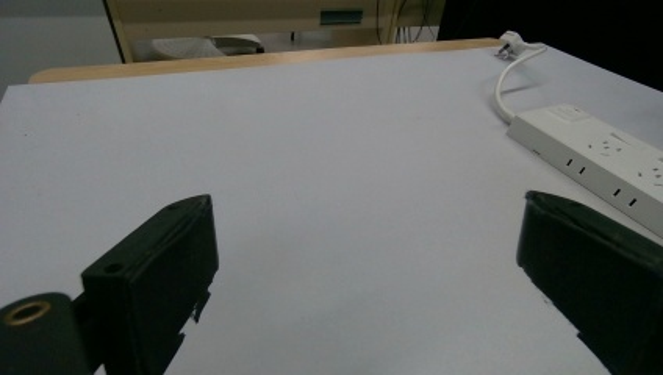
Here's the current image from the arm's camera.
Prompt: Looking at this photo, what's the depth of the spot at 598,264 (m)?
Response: around 0.066 metres

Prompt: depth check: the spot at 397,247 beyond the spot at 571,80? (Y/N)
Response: N

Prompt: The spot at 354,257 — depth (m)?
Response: around 0.215 metres

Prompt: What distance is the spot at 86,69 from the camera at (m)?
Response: around 0.412 metres

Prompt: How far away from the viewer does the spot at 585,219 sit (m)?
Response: around 0.072 metres

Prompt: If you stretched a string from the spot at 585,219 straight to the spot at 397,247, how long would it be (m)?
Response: around 0.156 metres

